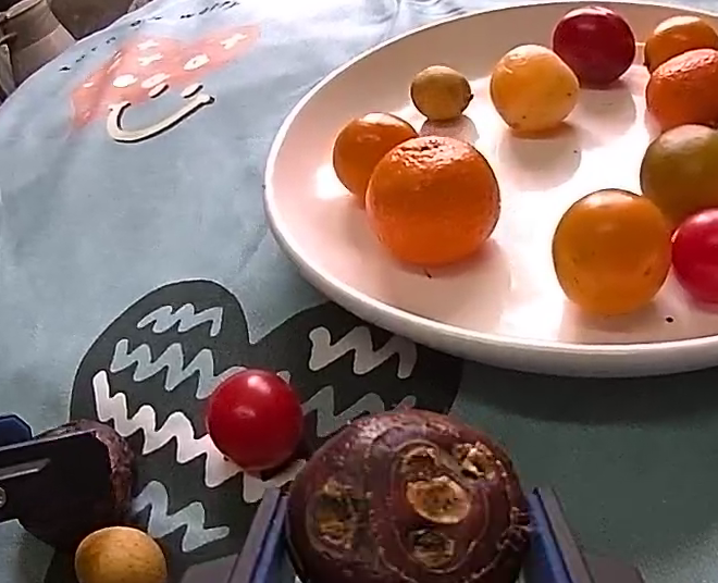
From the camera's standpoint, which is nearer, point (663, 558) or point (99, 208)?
point (663, 558)

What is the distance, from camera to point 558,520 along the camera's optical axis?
10.2cm

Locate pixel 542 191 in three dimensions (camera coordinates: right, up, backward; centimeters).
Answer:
(7.1, 4.0, -25.4)

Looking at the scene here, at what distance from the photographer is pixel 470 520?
0.340 feet

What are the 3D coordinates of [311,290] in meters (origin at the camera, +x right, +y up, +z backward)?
(-0.018, 0.000, -0.249)

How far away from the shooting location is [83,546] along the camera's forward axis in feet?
0.554

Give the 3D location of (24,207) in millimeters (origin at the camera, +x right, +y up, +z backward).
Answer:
(-196, 51, -355)

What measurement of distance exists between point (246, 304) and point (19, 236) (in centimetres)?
17.2

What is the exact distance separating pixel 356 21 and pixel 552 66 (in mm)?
189

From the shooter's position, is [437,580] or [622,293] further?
[622,293]

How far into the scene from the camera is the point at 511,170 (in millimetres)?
269

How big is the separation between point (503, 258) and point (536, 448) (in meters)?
0.075

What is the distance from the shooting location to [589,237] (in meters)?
0.182

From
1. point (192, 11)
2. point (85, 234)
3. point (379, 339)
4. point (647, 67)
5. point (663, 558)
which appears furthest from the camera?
point (192, 11)

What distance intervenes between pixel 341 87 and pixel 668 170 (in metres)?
0.163

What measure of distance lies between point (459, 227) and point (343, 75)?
0.134m

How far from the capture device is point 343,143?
25.8 cm

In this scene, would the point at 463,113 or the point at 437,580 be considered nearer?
the point at 437,580

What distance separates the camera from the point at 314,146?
28.3 centimetres

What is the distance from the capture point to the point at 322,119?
295 millimetres

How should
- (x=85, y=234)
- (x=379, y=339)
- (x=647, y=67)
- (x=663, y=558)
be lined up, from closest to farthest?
(x=663, y=558) → (x=379, y=339) → (x=647, y=67) → (x=85, y=234)

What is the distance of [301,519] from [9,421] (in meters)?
0.160

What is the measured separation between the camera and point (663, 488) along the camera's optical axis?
0.156m
